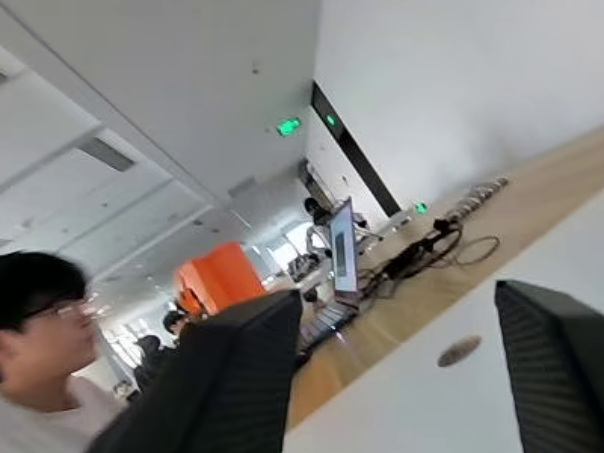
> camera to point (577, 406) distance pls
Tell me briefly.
Somewhere near 57 mm.
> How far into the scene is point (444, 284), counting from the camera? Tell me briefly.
Depth: 756 mm.
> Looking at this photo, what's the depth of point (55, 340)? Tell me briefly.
Looks like 900 mm.
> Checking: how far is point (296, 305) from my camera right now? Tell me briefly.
About 96 mm from the camera.
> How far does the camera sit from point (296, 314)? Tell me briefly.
It's roughly 96 mm from the lens.
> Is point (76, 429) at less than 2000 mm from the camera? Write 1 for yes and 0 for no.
1
